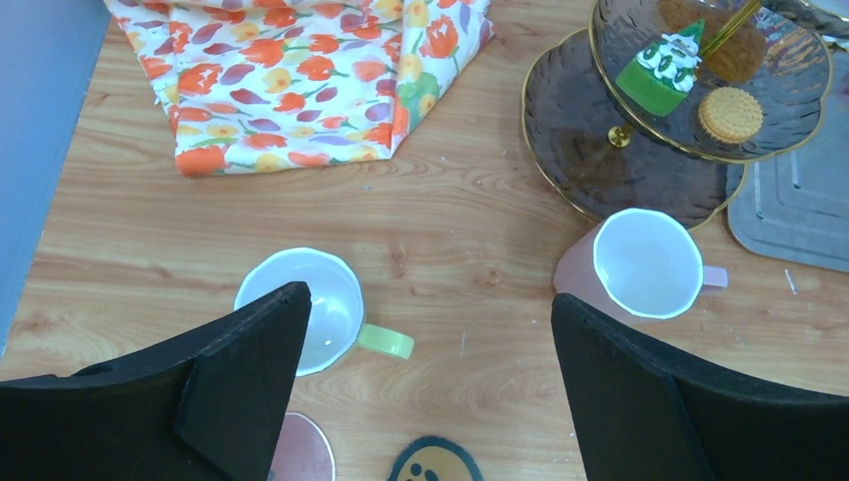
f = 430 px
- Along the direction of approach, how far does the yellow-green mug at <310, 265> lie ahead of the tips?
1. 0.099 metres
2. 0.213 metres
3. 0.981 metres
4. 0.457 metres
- 1
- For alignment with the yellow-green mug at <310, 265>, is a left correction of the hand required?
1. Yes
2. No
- 1
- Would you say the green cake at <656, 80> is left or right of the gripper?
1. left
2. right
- 2
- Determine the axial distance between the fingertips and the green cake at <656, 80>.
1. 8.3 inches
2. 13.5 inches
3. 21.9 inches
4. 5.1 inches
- 1
